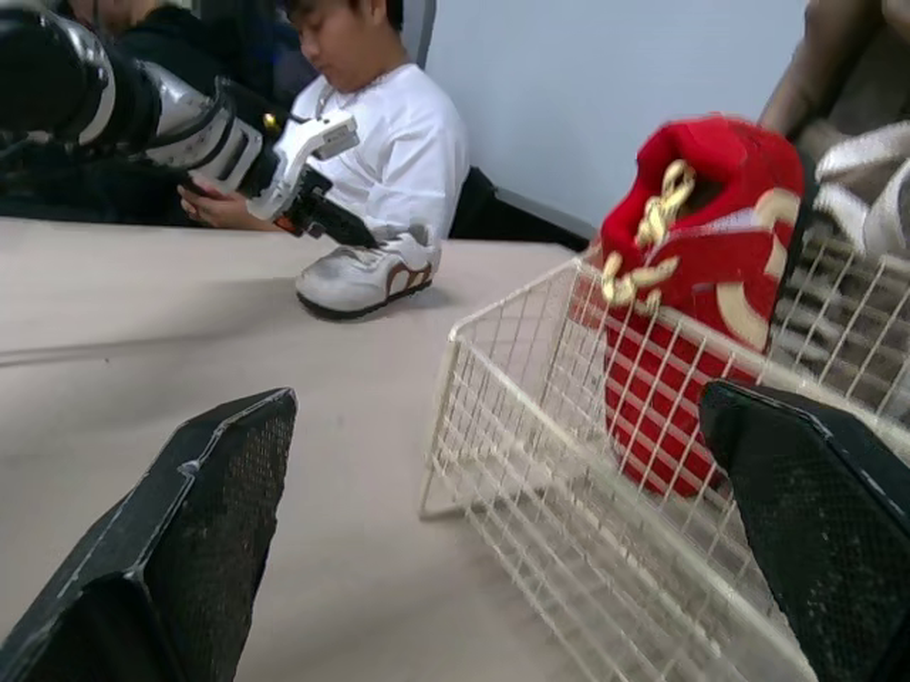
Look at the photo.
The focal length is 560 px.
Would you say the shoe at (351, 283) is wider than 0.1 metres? no
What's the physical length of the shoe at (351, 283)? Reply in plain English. I'd say 0.141 metres.
